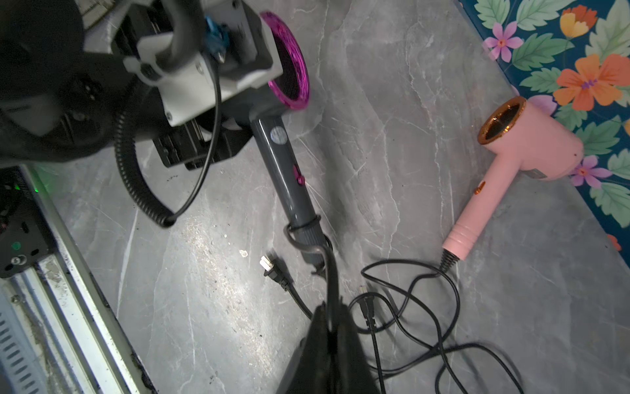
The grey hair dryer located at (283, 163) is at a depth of 23 centimetres.
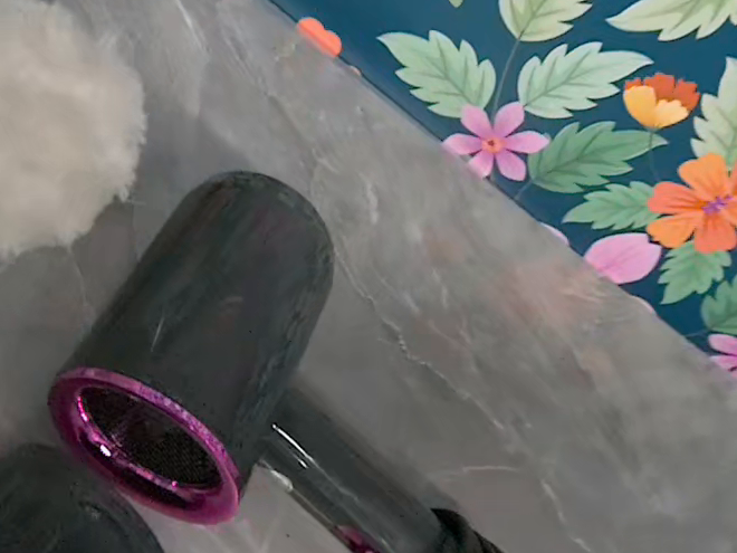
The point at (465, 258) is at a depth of 46 centimetres.
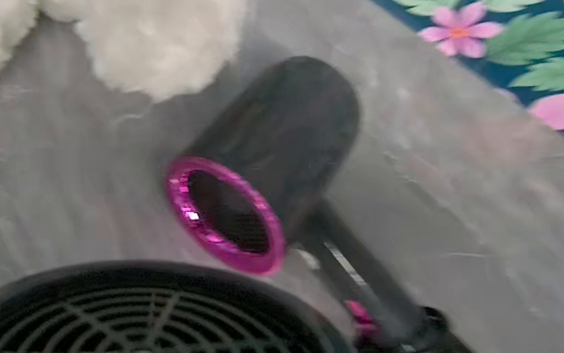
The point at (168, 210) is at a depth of 29 centimetres.
